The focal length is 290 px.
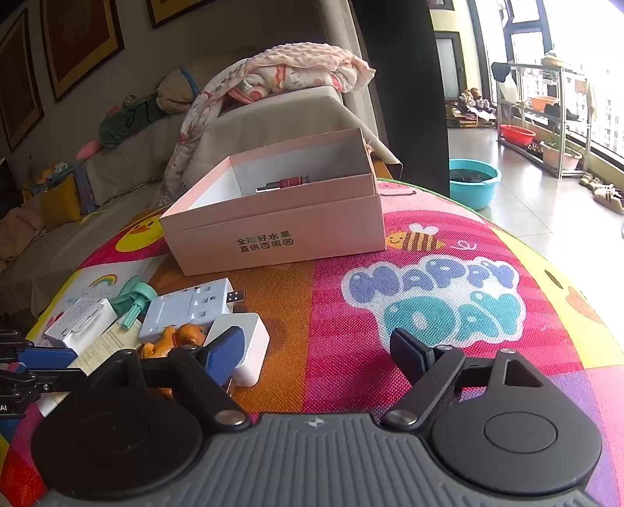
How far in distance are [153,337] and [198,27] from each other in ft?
4.615

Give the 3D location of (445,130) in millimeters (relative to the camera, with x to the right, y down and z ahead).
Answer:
(480, -492, 918)

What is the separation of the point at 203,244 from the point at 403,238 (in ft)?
0.580

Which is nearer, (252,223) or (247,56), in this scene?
(252,223)

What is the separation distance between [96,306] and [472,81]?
388.7 centimetres

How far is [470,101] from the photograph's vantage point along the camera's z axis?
2510 millimetres

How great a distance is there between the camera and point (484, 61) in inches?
94.11

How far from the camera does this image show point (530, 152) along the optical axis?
5.519ft

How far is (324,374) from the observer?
15.7 centimetres

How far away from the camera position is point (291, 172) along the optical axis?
39.4 centimetres

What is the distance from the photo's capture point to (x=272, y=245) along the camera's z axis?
0.242 metres

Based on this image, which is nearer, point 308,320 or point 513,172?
point 308,320

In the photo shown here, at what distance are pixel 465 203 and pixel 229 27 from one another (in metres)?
1.334

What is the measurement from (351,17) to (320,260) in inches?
30.23

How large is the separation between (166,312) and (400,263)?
7.34 inches

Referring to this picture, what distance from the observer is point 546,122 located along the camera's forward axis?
5.184ft

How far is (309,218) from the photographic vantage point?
0.224 m

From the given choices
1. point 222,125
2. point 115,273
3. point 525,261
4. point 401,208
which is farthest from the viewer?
point 222,125

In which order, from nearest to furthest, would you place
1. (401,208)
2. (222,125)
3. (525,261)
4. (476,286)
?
(476,286) → (525,261) → (401,208) → (222,125)

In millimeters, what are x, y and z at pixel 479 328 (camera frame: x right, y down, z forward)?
(100, 40, 155)

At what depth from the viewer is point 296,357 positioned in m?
0.171

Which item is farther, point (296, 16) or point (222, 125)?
point (296, 16)

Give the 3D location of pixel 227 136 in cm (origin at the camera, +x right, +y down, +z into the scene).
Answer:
(-15.8, -22.9, 47.2)
